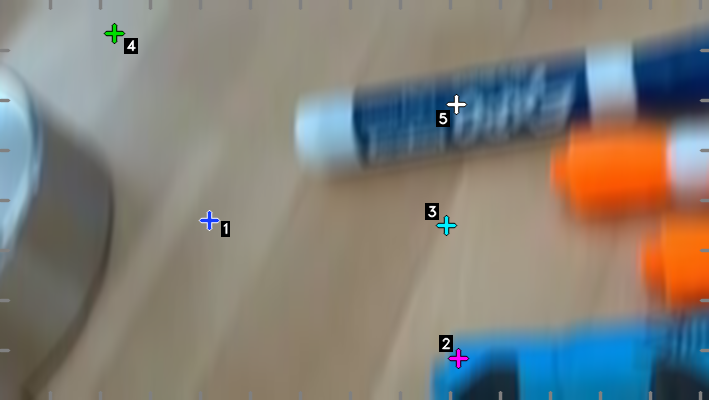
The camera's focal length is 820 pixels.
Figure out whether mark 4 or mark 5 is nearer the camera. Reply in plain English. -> Closer: mark 5
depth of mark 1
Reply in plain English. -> Mark 1 sits about 9.8 in away.
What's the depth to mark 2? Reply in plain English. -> Estimated at 6.9 in.
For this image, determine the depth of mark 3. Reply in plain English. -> Somewhere near 8.4 in.
